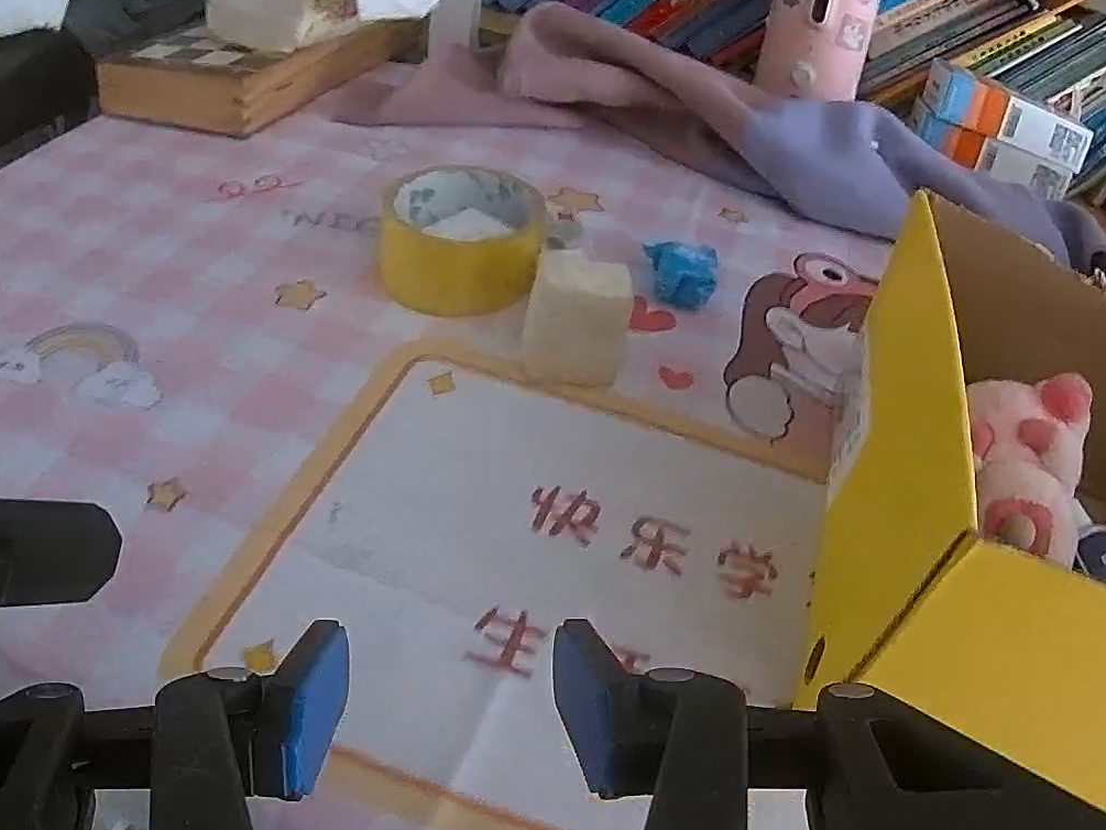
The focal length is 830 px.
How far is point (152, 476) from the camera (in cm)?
31.8
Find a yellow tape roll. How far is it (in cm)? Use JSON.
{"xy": [461, 239], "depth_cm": 38.2}
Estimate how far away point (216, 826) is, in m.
0.063
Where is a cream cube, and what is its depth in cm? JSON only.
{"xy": [577, 317], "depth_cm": 34.9}
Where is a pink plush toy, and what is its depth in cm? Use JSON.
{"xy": [1024, 460], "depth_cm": 26.4}
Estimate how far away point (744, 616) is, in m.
0.287
